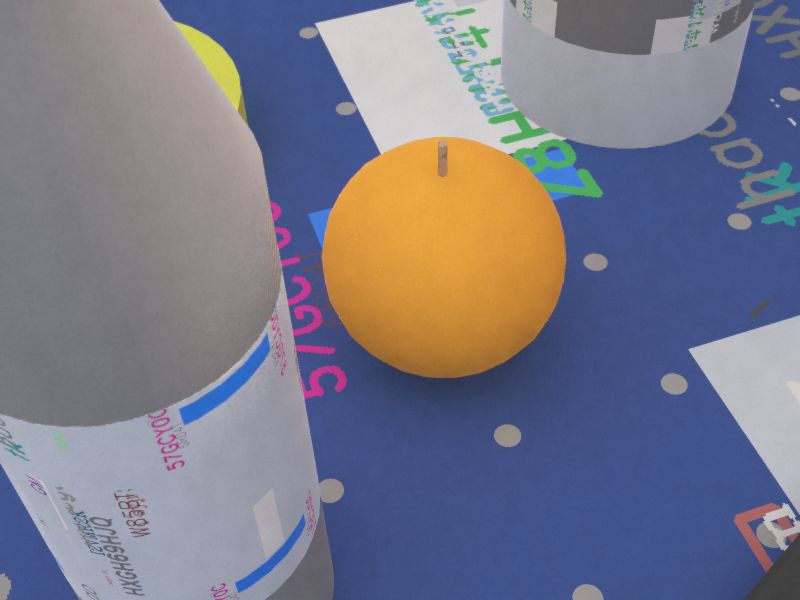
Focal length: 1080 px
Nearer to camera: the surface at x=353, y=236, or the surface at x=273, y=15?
surface at x=353, y=236
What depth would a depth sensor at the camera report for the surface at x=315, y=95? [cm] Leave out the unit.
40.9
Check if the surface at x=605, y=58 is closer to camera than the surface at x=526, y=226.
No.
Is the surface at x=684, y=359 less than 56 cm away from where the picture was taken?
Yes.
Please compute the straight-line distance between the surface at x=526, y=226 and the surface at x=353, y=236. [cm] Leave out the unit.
4.5
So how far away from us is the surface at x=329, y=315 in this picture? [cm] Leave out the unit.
33.6
